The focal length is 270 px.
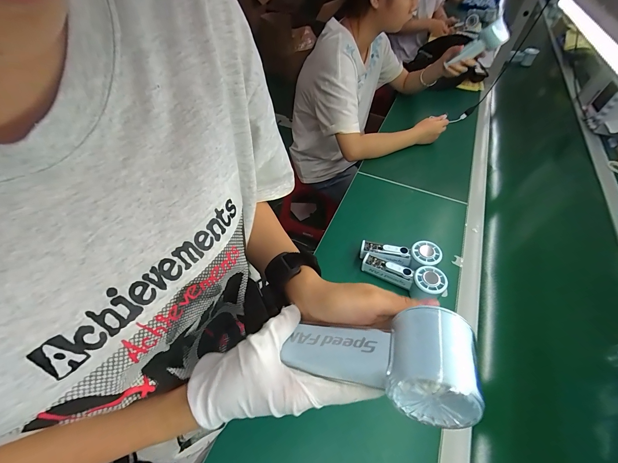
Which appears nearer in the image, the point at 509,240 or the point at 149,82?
the point at 149,82

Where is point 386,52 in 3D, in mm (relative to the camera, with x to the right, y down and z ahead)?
(264, -610, 935)

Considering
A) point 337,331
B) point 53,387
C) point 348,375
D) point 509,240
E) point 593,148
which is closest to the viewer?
point 53,387

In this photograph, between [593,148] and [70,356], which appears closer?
[70,356]

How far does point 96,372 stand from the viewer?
6.18 inches

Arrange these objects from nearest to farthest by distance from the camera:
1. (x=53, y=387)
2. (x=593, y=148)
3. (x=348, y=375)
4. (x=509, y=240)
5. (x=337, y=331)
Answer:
(x=53, y=387), (x=348, y=375), (x=337, y=331), (x=593, y=148), (x=509, y=240)

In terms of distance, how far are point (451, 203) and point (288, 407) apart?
67.3 centimetres

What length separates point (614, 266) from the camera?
0.715 metres

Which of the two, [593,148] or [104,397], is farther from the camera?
[593,148]

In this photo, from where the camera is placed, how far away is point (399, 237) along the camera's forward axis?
0.836m

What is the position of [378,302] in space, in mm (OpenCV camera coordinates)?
(56, 57, 221)

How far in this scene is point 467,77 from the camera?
111.4 cm

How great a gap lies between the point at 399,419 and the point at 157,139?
47.8 cm

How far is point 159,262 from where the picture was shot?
17.8cm

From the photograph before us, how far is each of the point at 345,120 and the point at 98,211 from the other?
0.710 metres

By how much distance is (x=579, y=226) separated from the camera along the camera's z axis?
87.7cm

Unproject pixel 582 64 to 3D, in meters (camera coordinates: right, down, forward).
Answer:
(1.146, -0.701, 1.148)

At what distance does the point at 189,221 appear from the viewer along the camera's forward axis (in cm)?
18.9

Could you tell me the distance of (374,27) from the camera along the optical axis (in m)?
0.738

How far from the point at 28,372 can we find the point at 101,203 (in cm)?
9.3

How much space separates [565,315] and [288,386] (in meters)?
1.146

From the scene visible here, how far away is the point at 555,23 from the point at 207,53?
223.3cm

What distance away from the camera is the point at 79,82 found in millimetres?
143
